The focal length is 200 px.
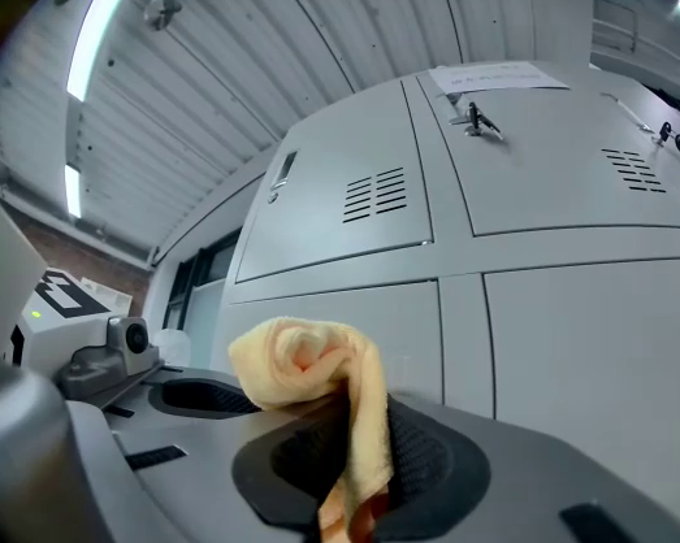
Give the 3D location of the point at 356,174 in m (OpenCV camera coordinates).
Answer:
(0.018, -0.117, 0.228)

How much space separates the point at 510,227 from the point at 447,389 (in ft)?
0.406

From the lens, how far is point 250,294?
238 mm

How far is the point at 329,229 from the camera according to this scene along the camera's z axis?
20.9 cm

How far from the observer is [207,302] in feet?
6.876

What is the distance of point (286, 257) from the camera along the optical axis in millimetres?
227

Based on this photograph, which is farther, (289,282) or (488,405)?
(289,282)

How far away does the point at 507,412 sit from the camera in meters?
0.072

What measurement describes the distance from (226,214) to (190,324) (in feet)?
4.751

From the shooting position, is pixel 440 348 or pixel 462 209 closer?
pixel 440 348

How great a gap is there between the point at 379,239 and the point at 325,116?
1.272 ft

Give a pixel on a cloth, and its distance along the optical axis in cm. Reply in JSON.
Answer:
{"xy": [313, 359], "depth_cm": 8.9}

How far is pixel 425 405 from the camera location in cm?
7.6

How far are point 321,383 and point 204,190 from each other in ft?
9.085

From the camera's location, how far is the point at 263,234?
0.921 feet

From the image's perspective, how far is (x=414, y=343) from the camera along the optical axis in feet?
0.392

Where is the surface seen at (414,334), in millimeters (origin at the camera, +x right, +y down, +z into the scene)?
(50, 42, 122)

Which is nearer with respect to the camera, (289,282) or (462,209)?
(462,209)
